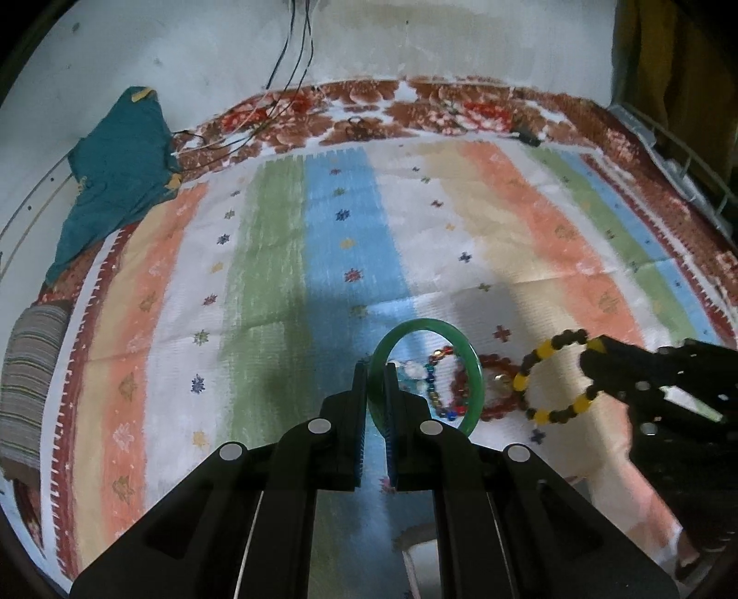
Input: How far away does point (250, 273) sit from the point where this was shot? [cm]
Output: Looks like 34.4 cm.
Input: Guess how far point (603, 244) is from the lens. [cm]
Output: That's 35.6 cm.
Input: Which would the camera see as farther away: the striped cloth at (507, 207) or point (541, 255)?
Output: The striped cloth at (507, 207), it's more distant.
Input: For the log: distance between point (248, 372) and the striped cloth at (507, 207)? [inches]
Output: Looks like 16.9 in.
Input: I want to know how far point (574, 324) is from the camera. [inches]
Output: Approximately 10.9 in.
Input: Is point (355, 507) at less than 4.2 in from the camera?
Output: nope
